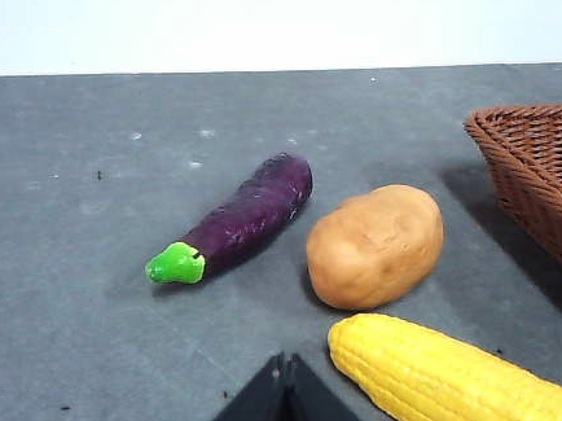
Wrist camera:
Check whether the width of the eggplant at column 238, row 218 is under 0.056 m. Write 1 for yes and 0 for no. 1
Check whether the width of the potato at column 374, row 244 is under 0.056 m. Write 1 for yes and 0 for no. 0
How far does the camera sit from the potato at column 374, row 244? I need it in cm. 31.1
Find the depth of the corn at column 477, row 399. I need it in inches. 9.2
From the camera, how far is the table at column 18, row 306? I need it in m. 0.331
